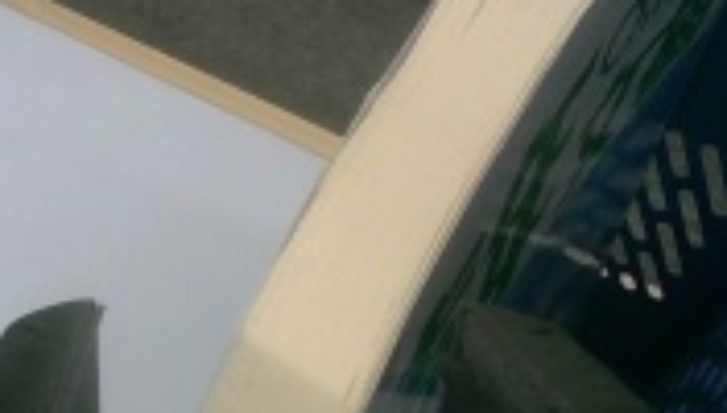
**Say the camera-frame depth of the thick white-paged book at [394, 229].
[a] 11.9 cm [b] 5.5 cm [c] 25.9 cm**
a

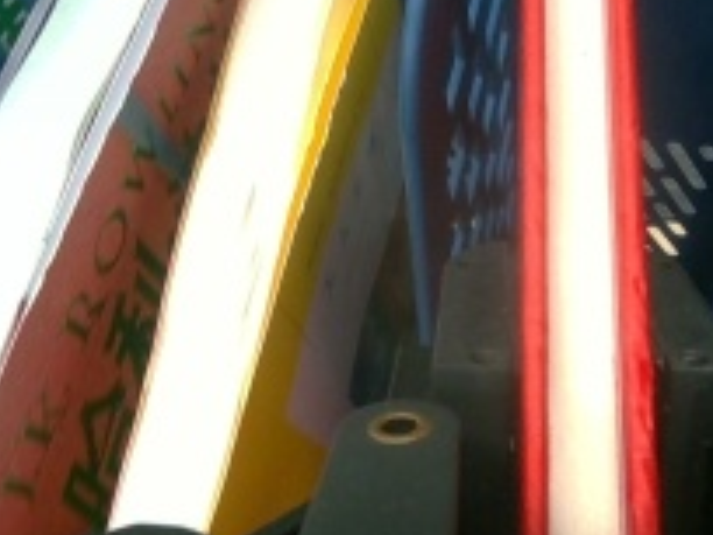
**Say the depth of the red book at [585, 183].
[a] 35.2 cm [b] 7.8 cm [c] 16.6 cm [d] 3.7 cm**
b

